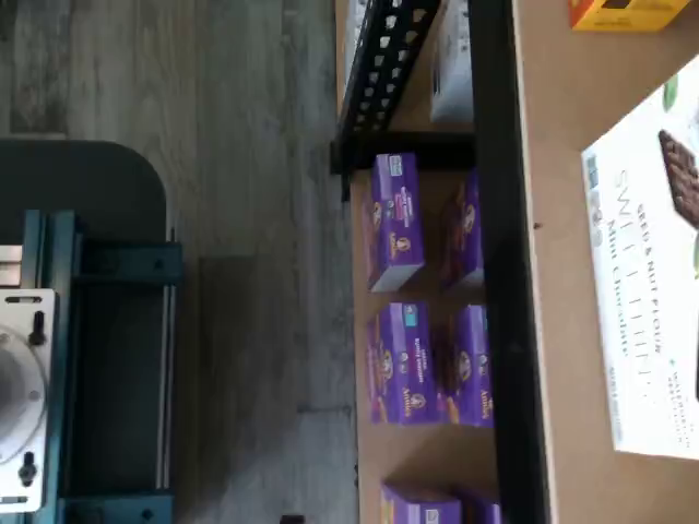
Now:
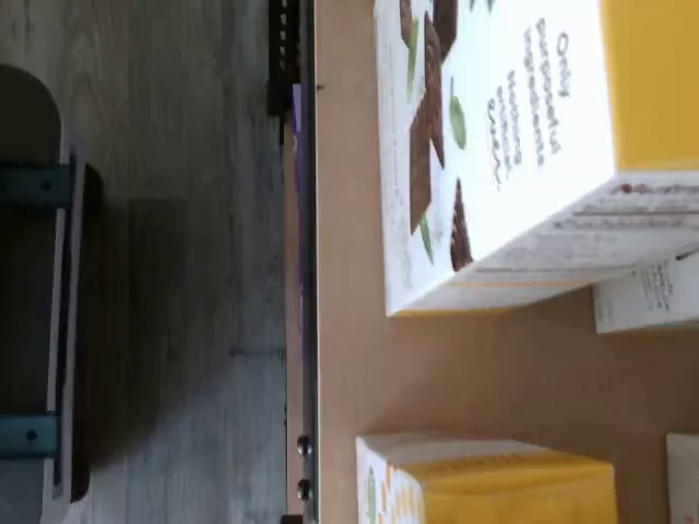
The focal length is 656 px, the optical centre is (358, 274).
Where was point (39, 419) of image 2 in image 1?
[155, 499]
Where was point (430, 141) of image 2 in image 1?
out of view
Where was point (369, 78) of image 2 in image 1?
[580, 215]
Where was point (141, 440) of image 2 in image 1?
[212, 499]
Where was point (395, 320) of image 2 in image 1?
[624, 454]
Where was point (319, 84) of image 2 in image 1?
[536, 223]
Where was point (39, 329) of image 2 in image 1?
[148, 403]
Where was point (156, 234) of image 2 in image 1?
[224, 291]
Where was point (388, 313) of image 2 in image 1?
[616, 447]
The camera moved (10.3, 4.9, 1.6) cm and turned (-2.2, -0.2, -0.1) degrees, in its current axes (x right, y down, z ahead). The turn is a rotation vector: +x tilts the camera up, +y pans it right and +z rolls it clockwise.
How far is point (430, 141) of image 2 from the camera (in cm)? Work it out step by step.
In image 1: out of view, so can't triangulate
Depth ~ 18.8 cm
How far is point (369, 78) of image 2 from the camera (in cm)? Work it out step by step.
In image 1: (580, 215)
Lens distortion: small
Without the rotation = (580, 215) rotated by (2.2, 0.2, 0.1) degrees = (584, 190)
Parallax in x = 584 - 369 = 215 px
Pixels from centre = 584 - 358 = 226 px
Depth = (focal length * move right - pixels from centre * move ahead) / parallax = (656 * 10.3 - 226 * 1.6) / 215 = (6756.8 - 361.6) / 215 = 6395.2 / 215 = 29.7 cm
